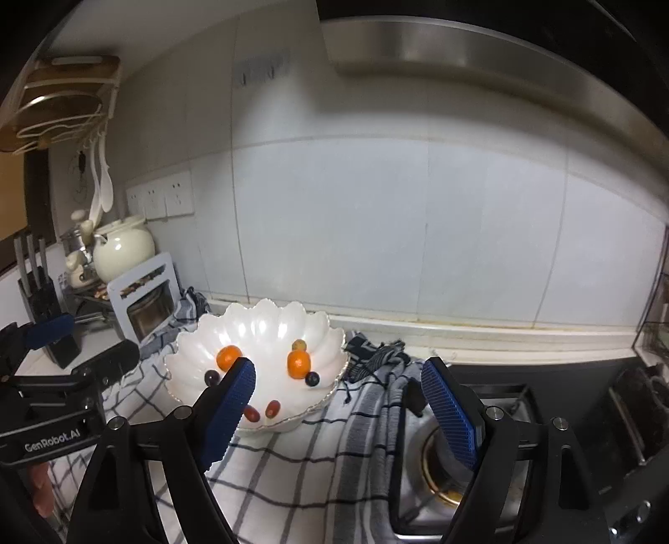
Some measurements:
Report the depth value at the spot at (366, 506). Measured from the camera, the spot at (366, 506) is 18.9 cm away.
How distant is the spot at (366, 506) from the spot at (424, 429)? The actual distance between the spot at (424, 429) and the spot at (366, 506) is close to 13.5 cm.
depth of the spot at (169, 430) The spot at (169, 430) lies at roughly 6.1 cm from the camera.
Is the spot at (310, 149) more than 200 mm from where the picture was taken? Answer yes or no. yes
